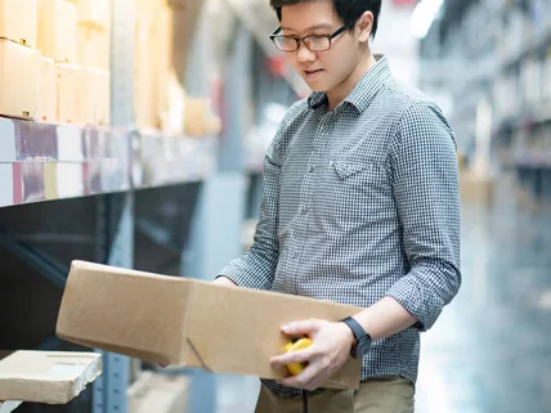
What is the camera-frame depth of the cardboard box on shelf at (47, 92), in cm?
273.0
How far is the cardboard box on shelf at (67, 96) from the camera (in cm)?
289.1
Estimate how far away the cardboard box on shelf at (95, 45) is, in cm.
317.9
